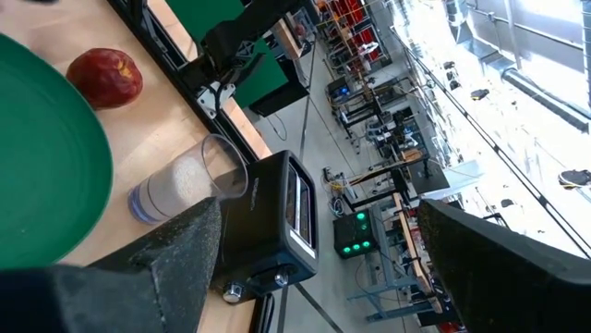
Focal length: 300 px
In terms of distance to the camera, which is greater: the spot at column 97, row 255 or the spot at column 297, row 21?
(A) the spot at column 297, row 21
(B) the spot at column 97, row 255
A
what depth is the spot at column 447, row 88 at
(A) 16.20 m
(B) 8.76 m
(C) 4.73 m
C
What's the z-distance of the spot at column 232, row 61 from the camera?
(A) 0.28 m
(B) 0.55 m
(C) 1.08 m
B
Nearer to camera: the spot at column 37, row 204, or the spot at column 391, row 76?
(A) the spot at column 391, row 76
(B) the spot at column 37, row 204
B
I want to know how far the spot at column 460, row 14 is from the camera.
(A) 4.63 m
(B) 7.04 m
A
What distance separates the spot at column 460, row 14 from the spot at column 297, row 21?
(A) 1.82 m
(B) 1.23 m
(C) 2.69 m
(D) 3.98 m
D
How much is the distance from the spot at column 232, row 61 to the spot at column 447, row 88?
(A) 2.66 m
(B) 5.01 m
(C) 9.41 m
B
